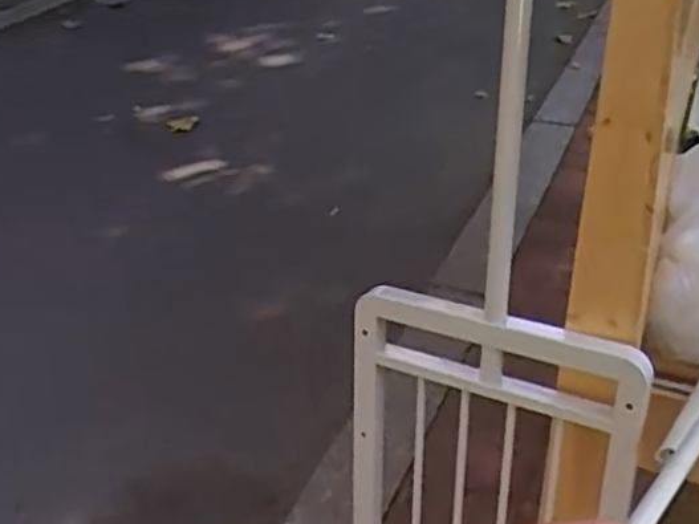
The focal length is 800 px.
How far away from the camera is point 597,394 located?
86.9cm

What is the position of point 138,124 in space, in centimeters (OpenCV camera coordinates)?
(-71.4, -46.8, 271.8)

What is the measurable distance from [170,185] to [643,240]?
1822 mm

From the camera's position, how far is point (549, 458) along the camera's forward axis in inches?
36.28

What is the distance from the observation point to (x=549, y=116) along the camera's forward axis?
8.934ft

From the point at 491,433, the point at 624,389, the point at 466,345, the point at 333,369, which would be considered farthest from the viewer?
the point at 333,369

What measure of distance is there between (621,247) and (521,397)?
220mm

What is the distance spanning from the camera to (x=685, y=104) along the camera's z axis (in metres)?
1.24

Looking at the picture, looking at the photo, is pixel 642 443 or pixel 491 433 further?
pixel 491 433

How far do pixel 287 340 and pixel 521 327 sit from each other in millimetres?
1007

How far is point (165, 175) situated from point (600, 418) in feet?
5.93

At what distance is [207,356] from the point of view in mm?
1912

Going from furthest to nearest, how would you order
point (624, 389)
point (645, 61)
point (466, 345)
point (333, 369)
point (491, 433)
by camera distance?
point (333, 369), point (491, 433), point (466, 345), point (624, 389), point (645, 61)

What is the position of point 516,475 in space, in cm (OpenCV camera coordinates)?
(20.0, 25.5, 95.3)

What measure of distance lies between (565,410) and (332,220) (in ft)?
4.49

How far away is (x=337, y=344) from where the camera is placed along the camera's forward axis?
5.903 feet

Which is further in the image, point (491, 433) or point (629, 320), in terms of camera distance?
point (491, 433)

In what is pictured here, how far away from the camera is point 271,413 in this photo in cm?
190.5

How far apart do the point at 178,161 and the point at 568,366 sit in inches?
75.00

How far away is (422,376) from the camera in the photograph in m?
0.95

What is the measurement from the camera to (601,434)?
87.0cm

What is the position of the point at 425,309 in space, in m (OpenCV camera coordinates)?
(0.089, 0.056, 0.937)
